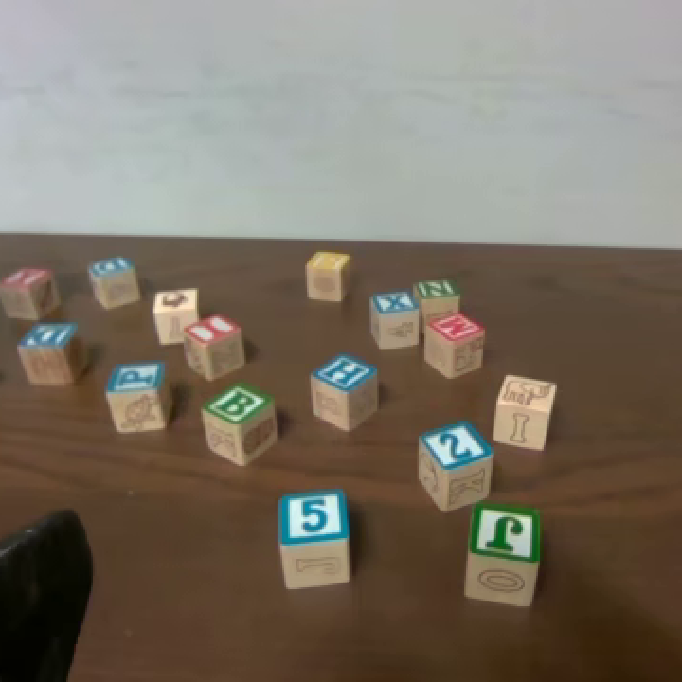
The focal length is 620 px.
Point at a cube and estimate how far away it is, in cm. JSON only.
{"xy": [502, 538], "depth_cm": 26.5}
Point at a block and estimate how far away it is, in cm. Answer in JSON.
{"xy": [313, 514], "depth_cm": 27.7}
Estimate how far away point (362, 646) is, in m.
0.255
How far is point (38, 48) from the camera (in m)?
0.547
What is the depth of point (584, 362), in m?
0.433
